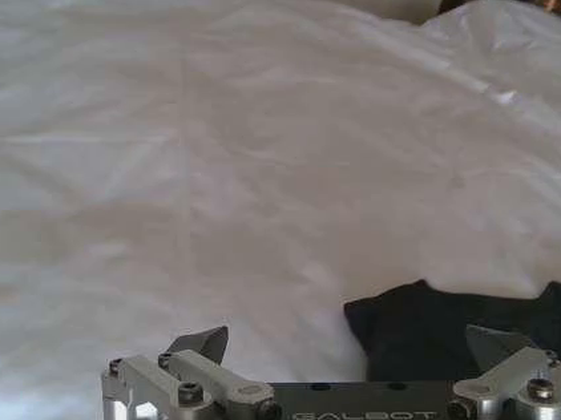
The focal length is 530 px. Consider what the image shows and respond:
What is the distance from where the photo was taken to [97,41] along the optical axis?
77.9 centimetres

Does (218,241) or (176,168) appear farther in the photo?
(176,168)

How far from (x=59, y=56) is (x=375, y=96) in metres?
0.467

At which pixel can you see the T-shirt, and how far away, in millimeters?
(517,316), 478 millimeters

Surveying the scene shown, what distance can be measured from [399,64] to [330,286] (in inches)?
28.15

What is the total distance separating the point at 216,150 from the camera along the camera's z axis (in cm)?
59.5

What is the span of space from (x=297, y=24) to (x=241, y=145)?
1.787 feet

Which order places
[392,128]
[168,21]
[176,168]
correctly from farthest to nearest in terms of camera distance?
[168,21], [392,128], [176,168]

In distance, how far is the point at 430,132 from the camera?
783mm

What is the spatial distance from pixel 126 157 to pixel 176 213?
10.4 cm

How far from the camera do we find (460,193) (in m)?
0.649

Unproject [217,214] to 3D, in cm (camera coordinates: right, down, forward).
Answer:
(-5.9, 0.5, 50.0)

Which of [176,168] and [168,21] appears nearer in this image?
[176,168]

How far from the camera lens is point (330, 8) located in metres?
1.317

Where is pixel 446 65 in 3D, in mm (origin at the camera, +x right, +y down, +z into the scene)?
(366, -319, 1134)

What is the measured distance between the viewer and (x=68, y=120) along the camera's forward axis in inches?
23.21

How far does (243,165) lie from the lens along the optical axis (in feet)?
1.918

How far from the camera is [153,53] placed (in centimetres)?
77.9
